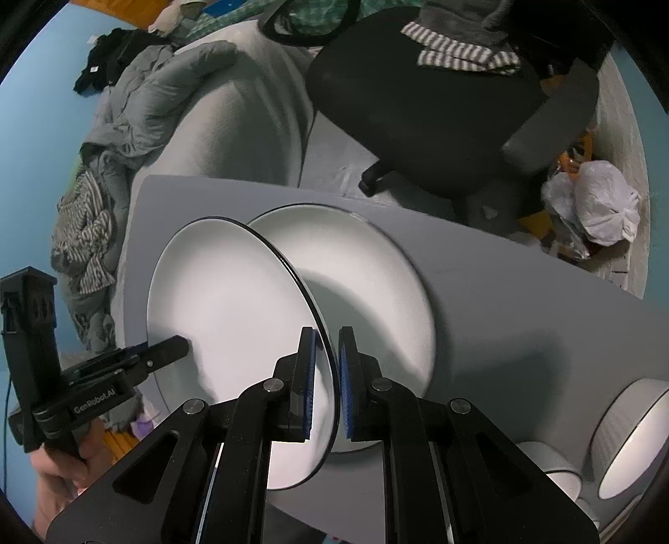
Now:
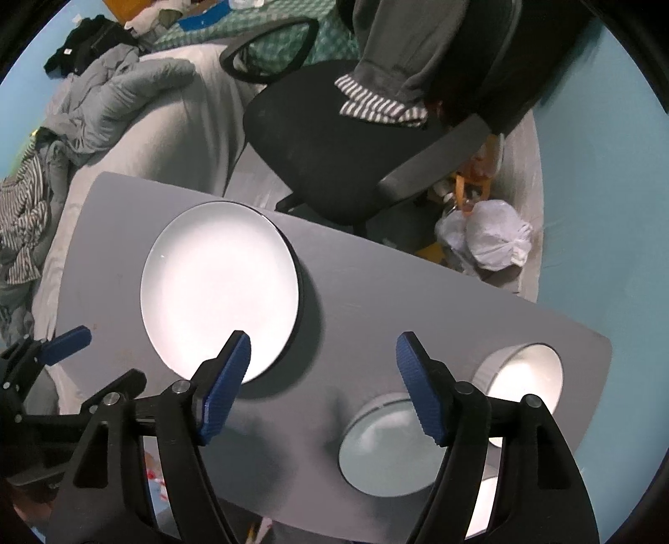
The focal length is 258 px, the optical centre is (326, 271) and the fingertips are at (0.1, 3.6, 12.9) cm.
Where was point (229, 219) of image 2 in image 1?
[317, 227]
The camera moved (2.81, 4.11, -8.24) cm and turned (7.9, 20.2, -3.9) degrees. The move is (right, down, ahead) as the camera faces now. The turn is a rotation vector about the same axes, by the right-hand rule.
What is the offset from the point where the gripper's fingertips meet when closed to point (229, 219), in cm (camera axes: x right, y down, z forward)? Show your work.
Match in image 1: (317, 227)
Lens distortion: too large to triangulate
Depth by eye: about 23.9 cm
Right of the camera: about -9.5 cm
Down from the camera: about -5.2 cm
From the fingertips = (right, down, depth) - fingertips = (-9.5, -5.2, 23.9) - (0.1, 3.6, 12.9) = (-9.6, -8.8, 11.0) cm
Would the fingertips close on that exact spot? no
